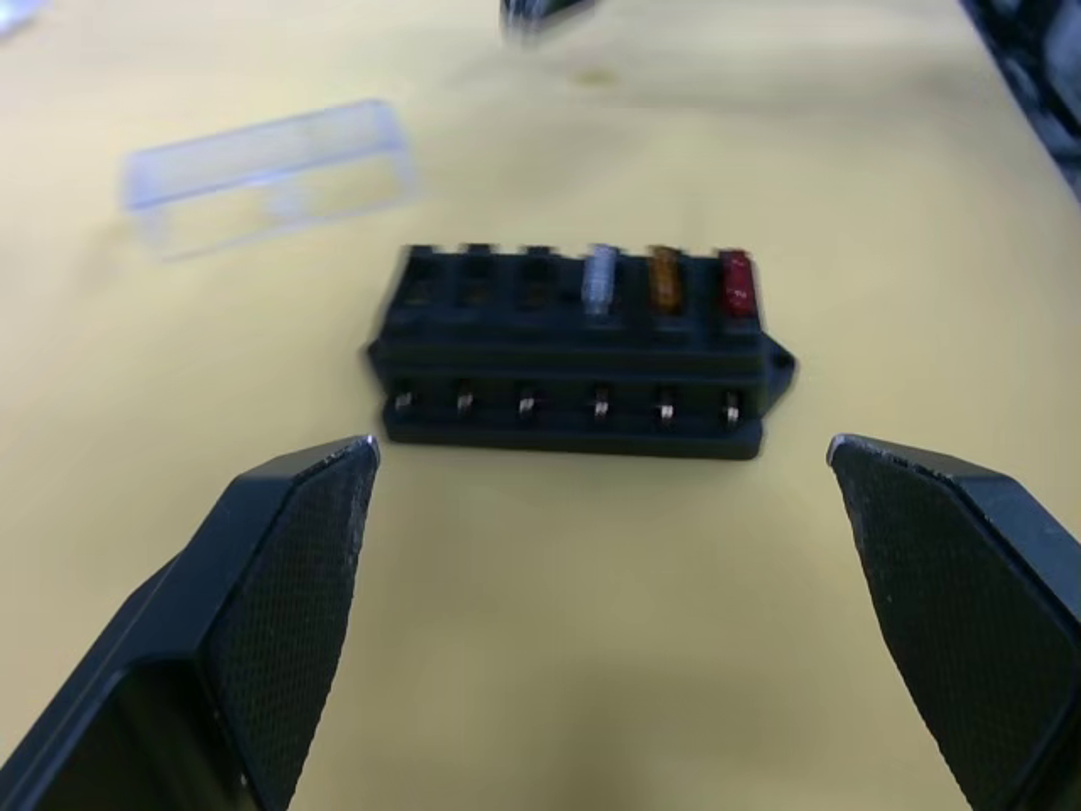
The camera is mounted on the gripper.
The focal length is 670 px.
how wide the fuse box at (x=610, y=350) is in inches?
Around 1.9 in.

